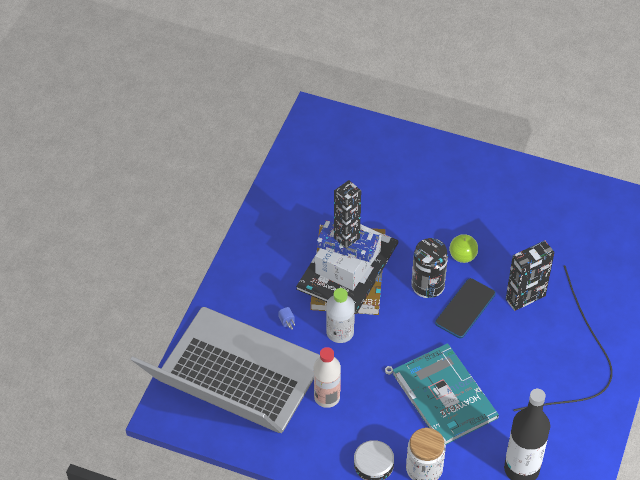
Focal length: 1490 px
Question: Between the book at (445, 394) and the laptop at (238, 369), what's the distance, in m? Round it. Just the number.
Answer: 0.5

Question: For this image, determine the depth of the laptop at (238, 369). In m, please. Round it. Just the number.
Answer: 3.3

Question: Estimate how far from the lens the book at (445, 394) is. In m, please. Round it. Just the number.
Answer: 3.3

Question: What's the as-the-crow-flies distance from the surface at (282, 309) to the can at (373, 460), in m? Round it. Just the number.
Answer: 0.4

Question: Tell me the distance from the camera to the can at (373, 460). In m, please. Round it. Just the number.
Answer: 3.1

Question: Need depth of the phone at (465, 308) from the camera. In m, please. Round it. Just the number.
Answer: 3.4

